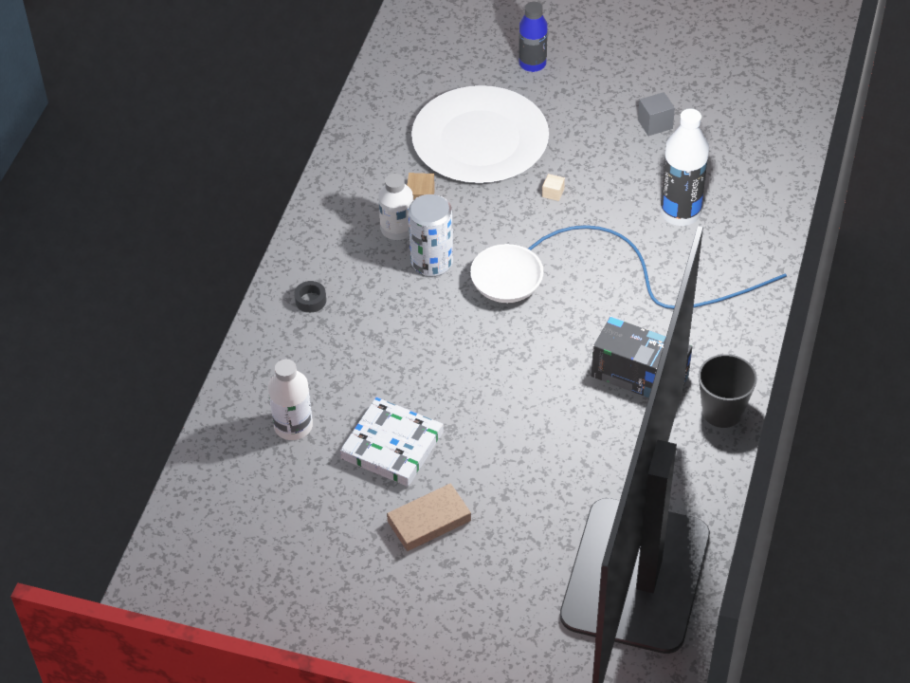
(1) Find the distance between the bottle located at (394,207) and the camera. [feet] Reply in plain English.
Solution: About 9.7 feet.
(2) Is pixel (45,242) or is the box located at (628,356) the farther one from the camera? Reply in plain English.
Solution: Pixel (45,242) is the farther one.
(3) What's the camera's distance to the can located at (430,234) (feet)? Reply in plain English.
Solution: The camera is 9.5 feet from the can located at (430,234).
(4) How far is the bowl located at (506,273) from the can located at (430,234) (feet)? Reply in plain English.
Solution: 0.5 feet or so.
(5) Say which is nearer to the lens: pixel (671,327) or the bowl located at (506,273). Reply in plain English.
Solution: Pixel (671,327) is closer.
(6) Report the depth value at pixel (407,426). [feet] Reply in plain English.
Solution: Somewhere near 9.0 feet.
